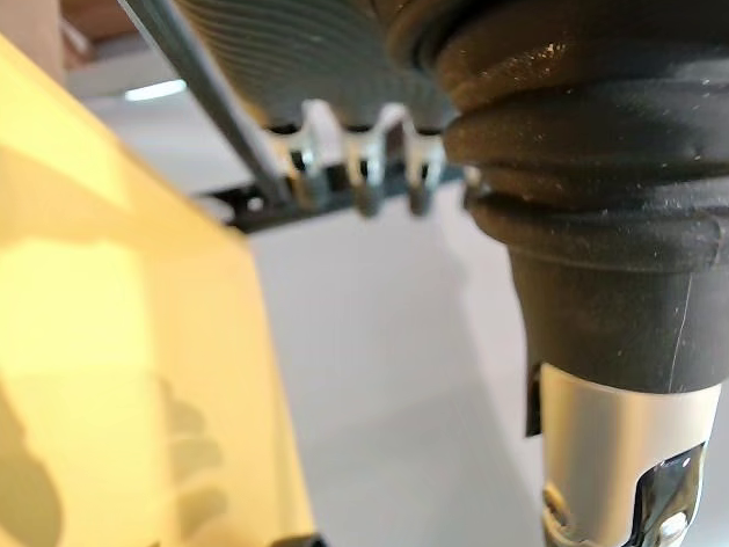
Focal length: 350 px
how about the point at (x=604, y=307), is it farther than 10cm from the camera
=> no
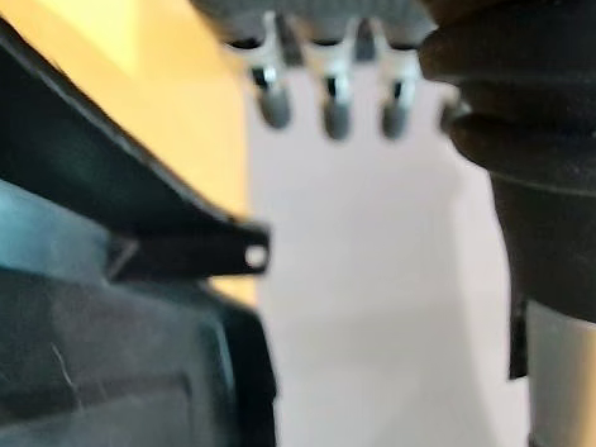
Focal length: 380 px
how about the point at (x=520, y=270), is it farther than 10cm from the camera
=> no
